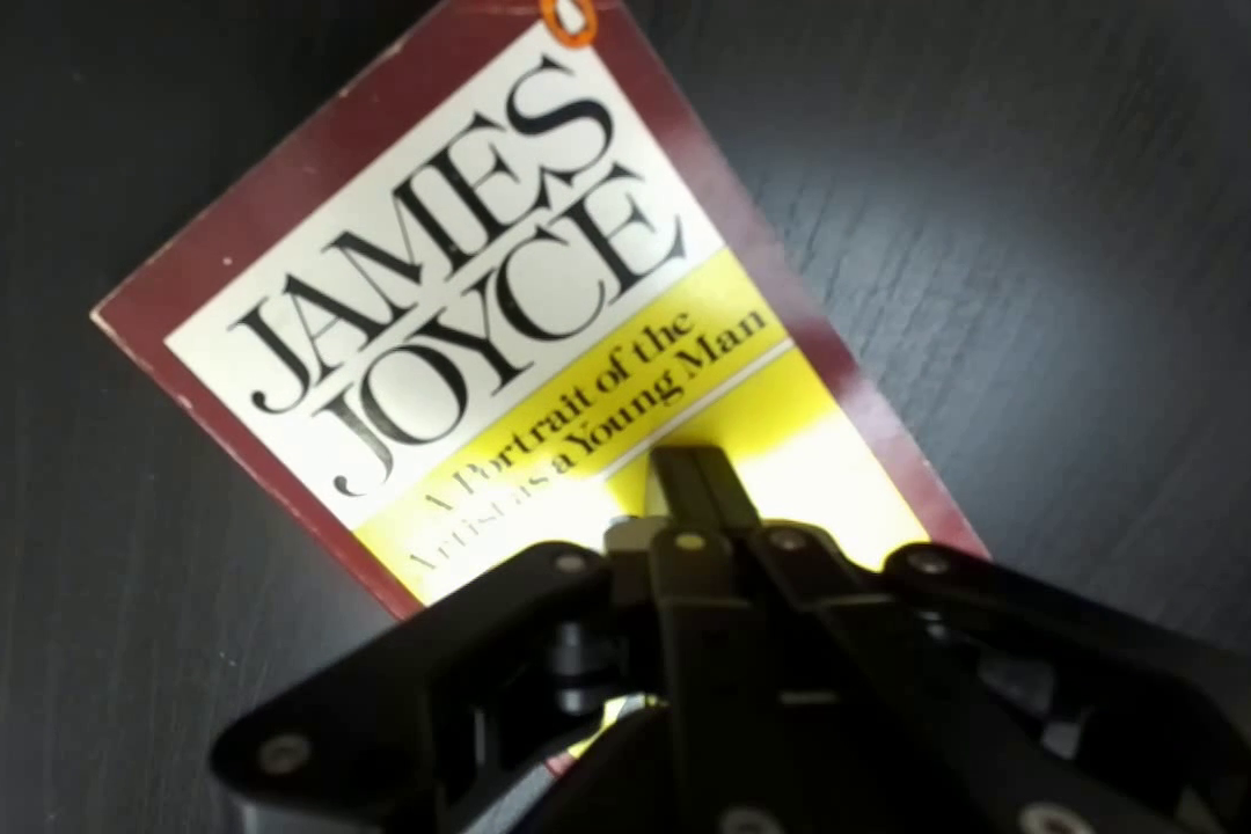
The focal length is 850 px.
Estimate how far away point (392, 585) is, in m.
0.18
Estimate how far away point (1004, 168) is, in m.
0.17
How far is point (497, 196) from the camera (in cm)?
15.0
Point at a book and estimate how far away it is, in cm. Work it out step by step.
Location: (475, 302)
Edge pixels: (317, 539), (774, 235)
Size in pixels = √((774 − 317)² + (539 − 235)²) = 549 px
True size ≈ 10.6 cm
Distance from the camera = focal length × true size / size in pixels = 850 × 10.6 / 549 = 16.4 cm
